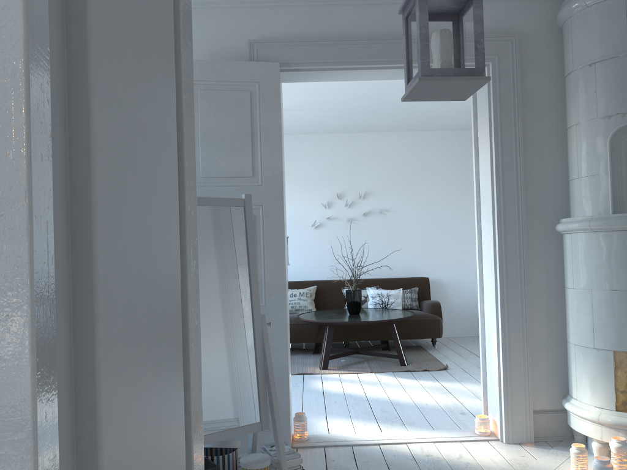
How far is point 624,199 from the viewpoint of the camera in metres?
2.94

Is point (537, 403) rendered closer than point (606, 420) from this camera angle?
No

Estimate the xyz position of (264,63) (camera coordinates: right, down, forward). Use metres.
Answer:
(-0.29, -1.08, 3.25)

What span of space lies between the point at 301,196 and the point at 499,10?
424cm

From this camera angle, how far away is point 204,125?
3184 mm

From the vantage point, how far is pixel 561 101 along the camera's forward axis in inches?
133

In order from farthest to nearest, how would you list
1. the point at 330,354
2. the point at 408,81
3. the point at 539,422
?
the point at 330,354 → the point at 539,422 → the point at 408,81

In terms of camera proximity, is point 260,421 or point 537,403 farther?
point 537,403

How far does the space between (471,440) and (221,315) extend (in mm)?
1844

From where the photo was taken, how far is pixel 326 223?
24.1 ft

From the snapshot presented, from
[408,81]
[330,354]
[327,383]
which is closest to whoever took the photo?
[408,81]

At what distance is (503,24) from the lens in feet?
11.1

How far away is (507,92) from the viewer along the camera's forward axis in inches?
131

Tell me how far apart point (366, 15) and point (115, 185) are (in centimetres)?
336

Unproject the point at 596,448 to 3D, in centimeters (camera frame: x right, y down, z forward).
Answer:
(153, 110, 293)

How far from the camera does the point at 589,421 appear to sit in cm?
294

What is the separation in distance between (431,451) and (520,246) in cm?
134

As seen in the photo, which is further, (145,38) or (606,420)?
(606,420)

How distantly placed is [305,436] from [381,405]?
978mm

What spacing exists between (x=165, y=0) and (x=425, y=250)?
23.1ft

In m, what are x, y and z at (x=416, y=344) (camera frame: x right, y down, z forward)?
(1.29, 1.26, 6.84)

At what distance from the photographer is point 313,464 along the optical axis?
10.1 ft

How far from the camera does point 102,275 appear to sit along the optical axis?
0.32 meters
